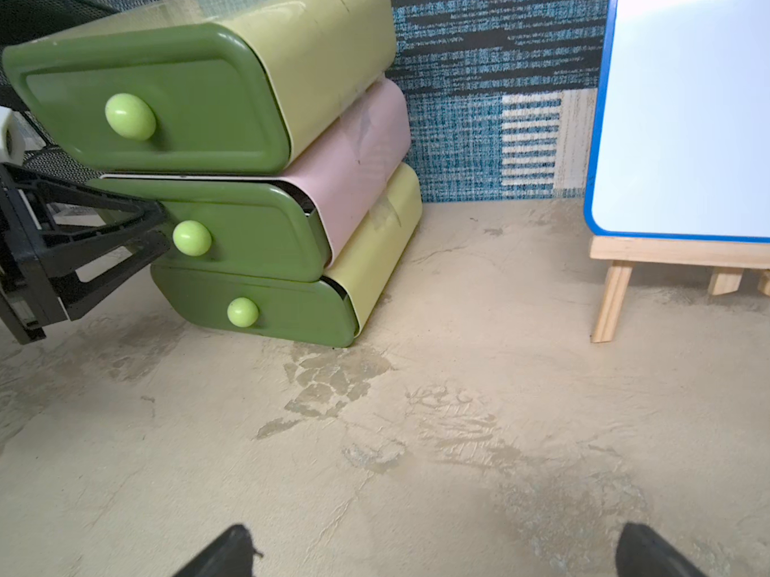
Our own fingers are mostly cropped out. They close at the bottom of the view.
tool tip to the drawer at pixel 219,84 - 254 millimeters
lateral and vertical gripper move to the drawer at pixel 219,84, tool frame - left 127 millimeters, up 109 millimeters
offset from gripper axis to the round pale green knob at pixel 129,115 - left 191 millimeters, up 95 millimeters
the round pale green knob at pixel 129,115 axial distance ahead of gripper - 199 millimeters
